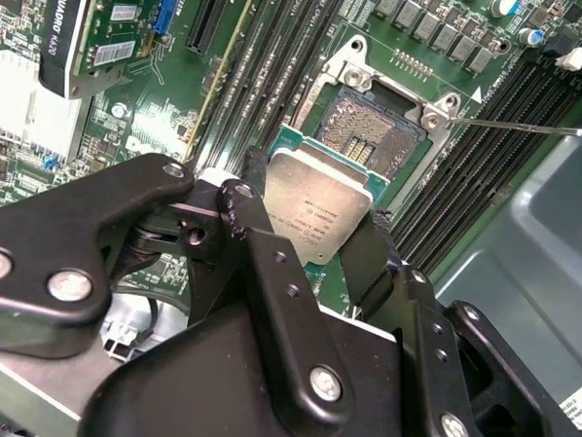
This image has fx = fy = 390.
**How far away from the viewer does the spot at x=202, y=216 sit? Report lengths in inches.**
Roughly 4.2 in.

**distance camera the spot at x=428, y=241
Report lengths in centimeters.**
23.1 cm from the camera.

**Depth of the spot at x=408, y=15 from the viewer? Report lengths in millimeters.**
Around 172 mm.

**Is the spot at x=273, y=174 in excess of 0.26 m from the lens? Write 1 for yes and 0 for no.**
0

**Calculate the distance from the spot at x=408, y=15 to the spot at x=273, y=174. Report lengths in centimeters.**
Straight line: 9.7 cm.

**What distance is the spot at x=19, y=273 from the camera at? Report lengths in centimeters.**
It's roughly 5.9 cm from the lens.

